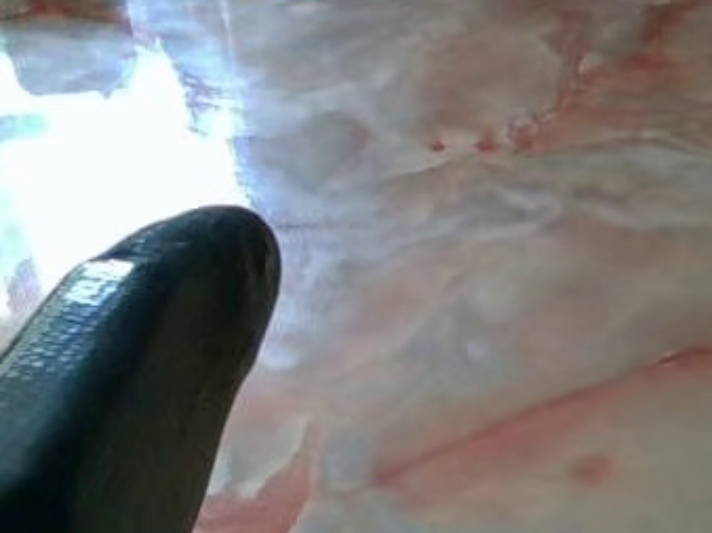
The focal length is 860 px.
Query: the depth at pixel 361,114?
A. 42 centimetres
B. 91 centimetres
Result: A
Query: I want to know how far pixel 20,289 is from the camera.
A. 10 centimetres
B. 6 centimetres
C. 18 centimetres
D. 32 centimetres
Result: D
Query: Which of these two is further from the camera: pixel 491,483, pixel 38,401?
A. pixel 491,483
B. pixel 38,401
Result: A
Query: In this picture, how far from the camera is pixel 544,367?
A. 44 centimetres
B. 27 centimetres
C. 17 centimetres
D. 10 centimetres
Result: B
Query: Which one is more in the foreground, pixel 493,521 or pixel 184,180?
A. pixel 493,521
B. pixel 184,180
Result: A
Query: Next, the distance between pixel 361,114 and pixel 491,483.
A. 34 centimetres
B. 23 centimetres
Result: B
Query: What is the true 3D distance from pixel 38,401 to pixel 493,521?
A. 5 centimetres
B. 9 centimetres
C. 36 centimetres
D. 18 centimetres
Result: D
